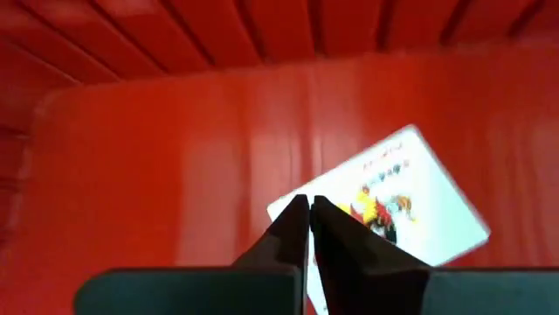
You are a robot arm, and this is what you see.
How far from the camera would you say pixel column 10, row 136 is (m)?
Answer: 0.196 metres
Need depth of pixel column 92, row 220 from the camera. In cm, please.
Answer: 18.0 centimetres
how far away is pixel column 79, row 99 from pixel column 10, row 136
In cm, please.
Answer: 5.0 centimetres
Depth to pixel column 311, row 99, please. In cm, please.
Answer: 17.3 centimetres
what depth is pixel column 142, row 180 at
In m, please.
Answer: 0.180 metres
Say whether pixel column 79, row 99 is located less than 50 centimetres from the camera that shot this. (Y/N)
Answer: Y
